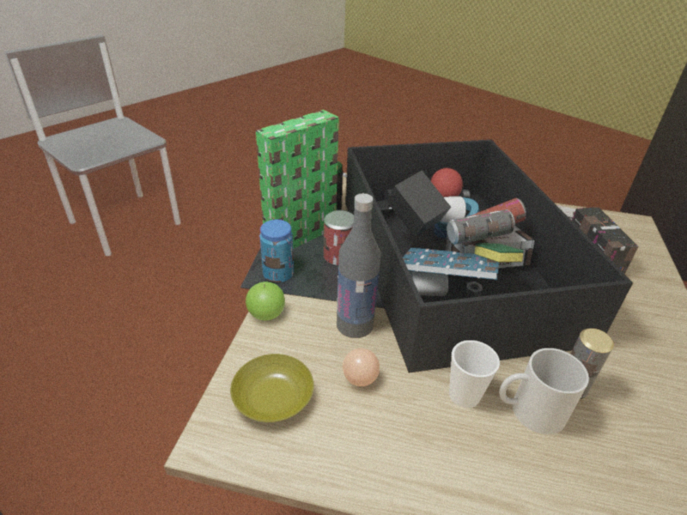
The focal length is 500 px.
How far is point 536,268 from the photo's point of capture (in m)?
1.17

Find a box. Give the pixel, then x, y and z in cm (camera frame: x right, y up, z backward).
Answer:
(299, 172), at (-9.8, 18.7, -109.3)

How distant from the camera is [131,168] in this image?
105.24 inches

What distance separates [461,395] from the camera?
33.25 inches

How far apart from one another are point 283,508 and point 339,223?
909mm

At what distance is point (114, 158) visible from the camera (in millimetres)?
2167

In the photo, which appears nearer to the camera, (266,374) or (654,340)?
(266,374)

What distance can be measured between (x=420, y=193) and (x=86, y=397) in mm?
1407

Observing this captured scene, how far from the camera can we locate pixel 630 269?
119.4 cm

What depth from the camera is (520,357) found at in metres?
0.96

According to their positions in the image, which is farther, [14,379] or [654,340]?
[14,379]

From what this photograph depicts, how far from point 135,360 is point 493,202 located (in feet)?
4.64

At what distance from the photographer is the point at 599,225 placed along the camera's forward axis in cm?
116.5

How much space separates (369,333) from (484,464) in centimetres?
32.5

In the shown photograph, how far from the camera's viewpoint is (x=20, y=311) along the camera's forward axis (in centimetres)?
205.5

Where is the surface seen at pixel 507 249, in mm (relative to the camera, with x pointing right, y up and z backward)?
(336, 17, -1013)

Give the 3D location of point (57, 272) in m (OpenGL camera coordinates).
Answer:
(-1.304, -0.068, -2.254)

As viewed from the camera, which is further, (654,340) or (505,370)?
(654,340)

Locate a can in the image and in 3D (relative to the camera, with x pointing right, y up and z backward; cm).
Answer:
(336, 233), at (-1.6, 5.3, -110.1)
